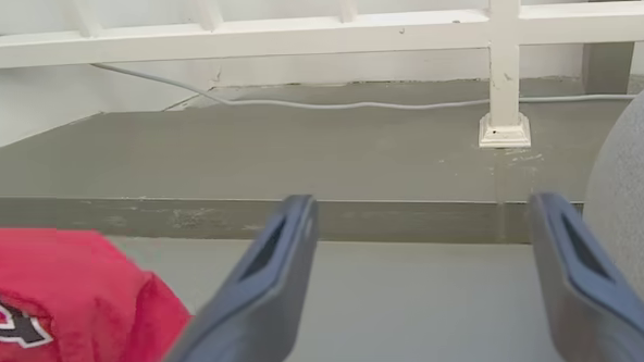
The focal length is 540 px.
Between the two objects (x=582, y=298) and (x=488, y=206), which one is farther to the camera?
(x=488, y=206)

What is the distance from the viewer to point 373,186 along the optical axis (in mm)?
693

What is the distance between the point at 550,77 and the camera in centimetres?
85.1

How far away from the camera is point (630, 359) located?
0.066 metres

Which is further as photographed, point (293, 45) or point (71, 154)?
point (71, 154)

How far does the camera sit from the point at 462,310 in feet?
1.957

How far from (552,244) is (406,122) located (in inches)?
28.56

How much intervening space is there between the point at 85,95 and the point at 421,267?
69.1cm

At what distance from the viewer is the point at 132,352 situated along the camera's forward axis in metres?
0.273

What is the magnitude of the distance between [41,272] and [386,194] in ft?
1.533

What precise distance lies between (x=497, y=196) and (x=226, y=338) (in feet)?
1.951

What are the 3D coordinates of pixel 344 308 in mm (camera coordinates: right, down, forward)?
(28, 151, 640)

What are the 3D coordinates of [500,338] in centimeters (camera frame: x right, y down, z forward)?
(19.2, 17.0, 55.6)

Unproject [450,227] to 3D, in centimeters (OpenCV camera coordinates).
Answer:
(16.3, 6.0, 66.0)

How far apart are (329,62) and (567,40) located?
18.06 inches

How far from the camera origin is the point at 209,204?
0.749 m

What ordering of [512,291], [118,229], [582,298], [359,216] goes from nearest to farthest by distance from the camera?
[582,298]
[512,291]
[359,216]
[118,229]

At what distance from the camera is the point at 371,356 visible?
582mm

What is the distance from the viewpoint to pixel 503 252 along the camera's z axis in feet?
2.118

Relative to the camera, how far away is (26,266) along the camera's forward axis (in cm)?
25.7

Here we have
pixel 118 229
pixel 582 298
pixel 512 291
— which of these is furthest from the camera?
pixel 118 229

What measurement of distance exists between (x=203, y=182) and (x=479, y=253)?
1.282ft

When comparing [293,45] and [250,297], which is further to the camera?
[293,45]
